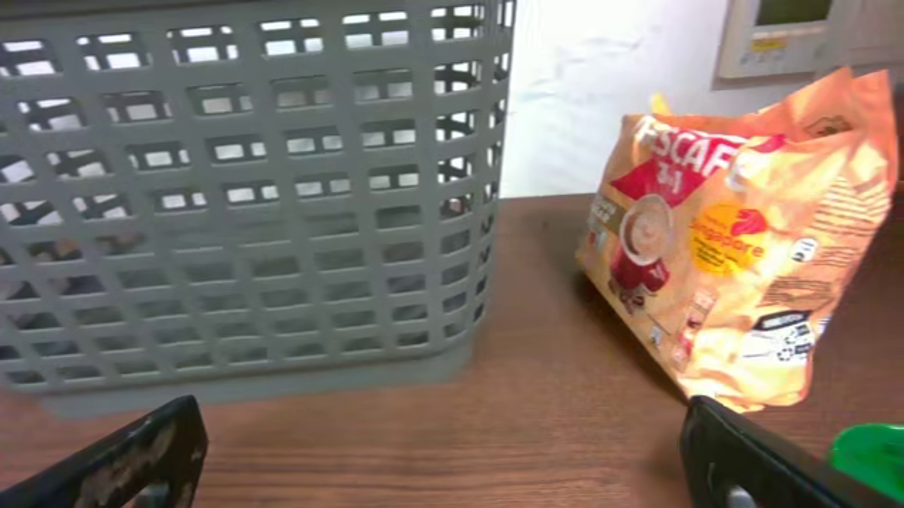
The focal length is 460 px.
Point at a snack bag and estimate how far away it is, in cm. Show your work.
Pixel: (742, 203)
Opposite edges: (677, 380), (779, 103)
Span in the image = sqrt((779 - 677)**2 + (380 - 103)**2) = 295 px
True span ~ 17.5 cm
Depth = focal length * true span / span in the image = 460 * 17.5 / 295 = 27.3 cm
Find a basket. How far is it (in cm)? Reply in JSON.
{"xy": [252, 141], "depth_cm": 21.7}
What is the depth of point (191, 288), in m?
0.259
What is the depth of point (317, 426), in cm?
30.5
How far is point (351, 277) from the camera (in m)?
0.263
